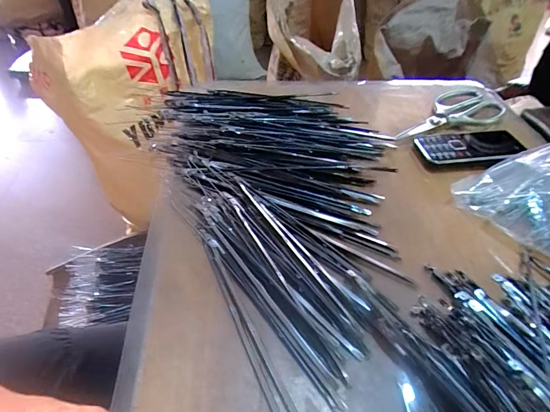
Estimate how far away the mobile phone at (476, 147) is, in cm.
41.2
